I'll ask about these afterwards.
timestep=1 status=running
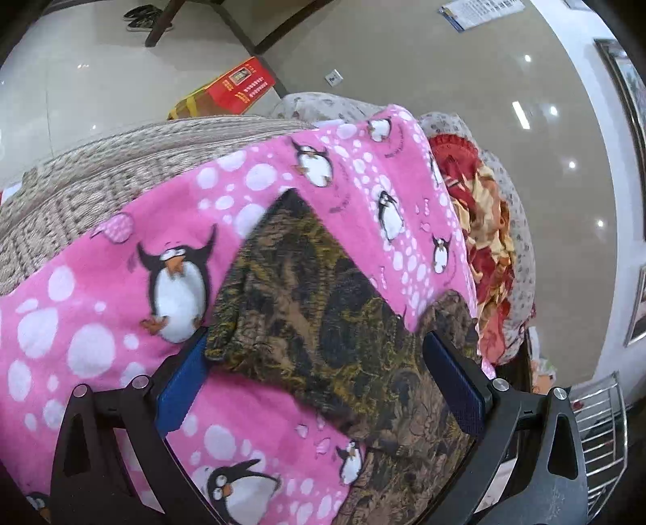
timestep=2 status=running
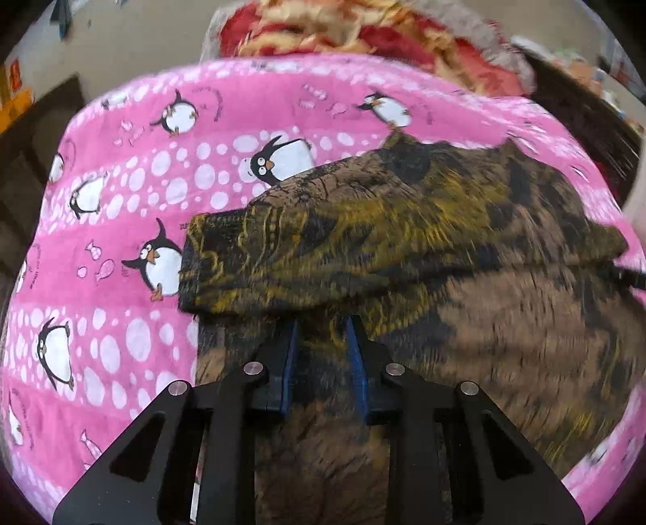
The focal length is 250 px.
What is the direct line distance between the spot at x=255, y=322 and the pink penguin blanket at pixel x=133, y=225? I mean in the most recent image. 12.1 cm.
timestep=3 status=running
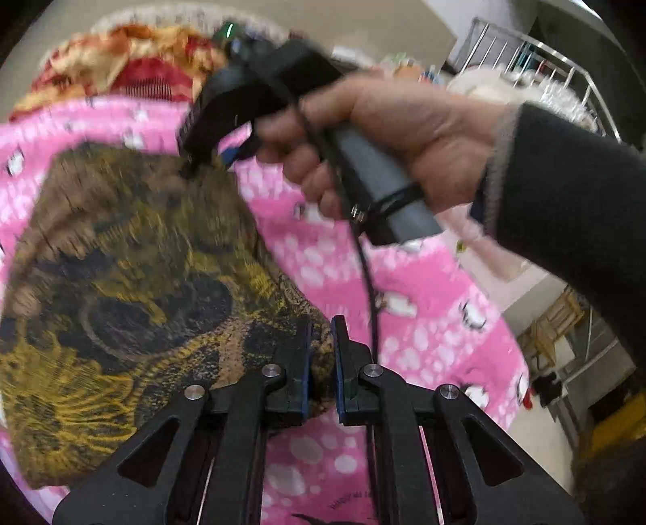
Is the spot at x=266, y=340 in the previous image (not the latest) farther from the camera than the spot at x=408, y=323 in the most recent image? No.
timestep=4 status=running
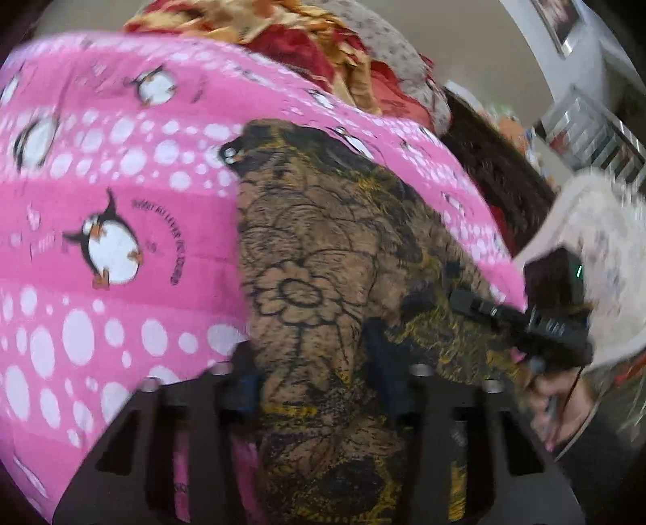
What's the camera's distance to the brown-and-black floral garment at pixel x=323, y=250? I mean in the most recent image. 11.5 cm.
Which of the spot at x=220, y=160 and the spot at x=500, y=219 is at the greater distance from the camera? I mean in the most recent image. The spot at x=500, y=219.
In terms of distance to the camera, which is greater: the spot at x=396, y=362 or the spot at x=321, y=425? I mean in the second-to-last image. The spot at x=396, y=362.
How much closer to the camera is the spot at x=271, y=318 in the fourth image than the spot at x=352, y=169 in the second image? 6.7 cm.
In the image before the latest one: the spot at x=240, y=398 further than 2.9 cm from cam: Yes.
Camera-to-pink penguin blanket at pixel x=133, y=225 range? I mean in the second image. 13.9 cm.
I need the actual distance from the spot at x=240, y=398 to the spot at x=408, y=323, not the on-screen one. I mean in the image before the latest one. 21.6 cm.
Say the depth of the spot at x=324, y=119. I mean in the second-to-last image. 11.8 cm.
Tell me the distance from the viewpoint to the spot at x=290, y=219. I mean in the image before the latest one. 28.6 cm.
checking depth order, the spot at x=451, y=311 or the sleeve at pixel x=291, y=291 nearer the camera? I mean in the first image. The sleeve at pixel x=291, y=291.
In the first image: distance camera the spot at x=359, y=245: 21.9 cm.
